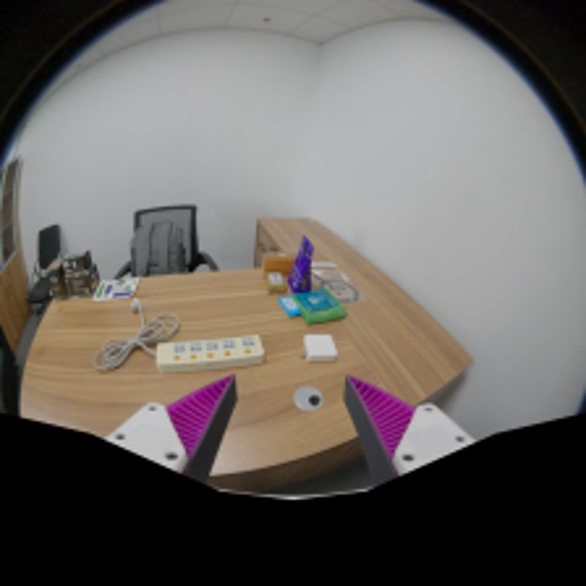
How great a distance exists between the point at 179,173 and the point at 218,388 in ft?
5.999

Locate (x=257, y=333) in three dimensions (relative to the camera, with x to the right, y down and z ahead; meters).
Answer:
(-0.100, 0.116, 0.631)

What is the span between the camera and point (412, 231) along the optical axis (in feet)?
3.127

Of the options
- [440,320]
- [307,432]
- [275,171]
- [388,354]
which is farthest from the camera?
[275,171]

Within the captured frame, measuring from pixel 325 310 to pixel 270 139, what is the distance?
5.139 ft

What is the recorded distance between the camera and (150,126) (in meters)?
1.086

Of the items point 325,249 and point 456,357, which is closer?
point 456,357

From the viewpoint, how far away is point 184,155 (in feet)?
4.478

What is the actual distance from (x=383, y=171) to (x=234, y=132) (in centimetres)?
117.4

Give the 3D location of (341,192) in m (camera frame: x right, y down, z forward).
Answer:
(0.313, -0.653, 1.376)

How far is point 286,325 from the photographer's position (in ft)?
2.228

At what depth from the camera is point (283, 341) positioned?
622 millimetres

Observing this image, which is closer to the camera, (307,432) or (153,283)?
(307,432)

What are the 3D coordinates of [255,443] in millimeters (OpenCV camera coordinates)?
(-74, 291, 367)

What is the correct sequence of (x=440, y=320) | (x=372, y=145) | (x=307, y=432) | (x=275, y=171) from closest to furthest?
1. (x=307, y=432)
2. (x=440, y=320)
3. (x=372, y=145)
4. (x=275, y=171)

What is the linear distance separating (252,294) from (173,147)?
4.685 feet

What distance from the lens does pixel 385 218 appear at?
1.092 metres

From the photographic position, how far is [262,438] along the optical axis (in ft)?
1.246

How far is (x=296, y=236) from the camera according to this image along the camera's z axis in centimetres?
135.4

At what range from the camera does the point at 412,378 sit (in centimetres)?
55.4

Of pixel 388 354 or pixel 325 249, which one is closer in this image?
pixel 388 354

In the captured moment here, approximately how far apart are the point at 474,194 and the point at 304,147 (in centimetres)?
148.6

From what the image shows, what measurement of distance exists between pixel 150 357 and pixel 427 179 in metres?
1.220
